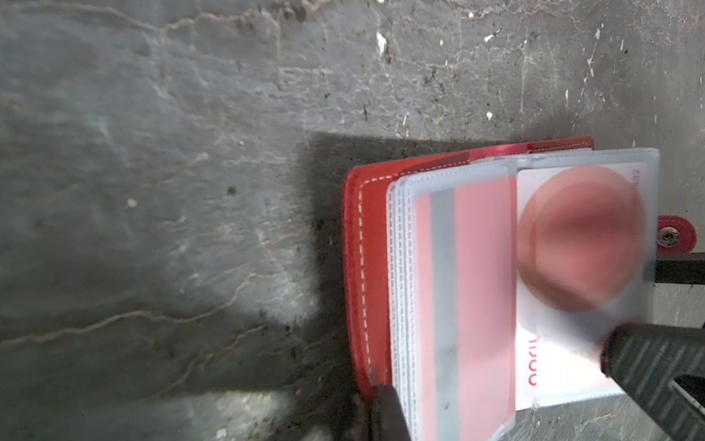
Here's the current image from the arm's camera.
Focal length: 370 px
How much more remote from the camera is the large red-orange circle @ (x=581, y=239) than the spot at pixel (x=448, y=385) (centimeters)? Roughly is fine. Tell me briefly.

Roughly 2 cm farther from the camera.

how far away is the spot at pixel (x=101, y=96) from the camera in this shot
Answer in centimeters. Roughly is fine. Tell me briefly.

7 cm, roughly.

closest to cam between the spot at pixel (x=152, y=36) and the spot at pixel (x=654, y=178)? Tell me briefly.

I'd say the spot at pixel (x=152, y=36).

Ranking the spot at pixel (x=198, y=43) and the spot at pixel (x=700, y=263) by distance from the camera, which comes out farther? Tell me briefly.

The spot at pixel (x=700, y=263), by depth.

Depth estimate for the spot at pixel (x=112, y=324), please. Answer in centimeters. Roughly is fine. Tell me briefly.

Roughly 7 cm from the viewpoint.

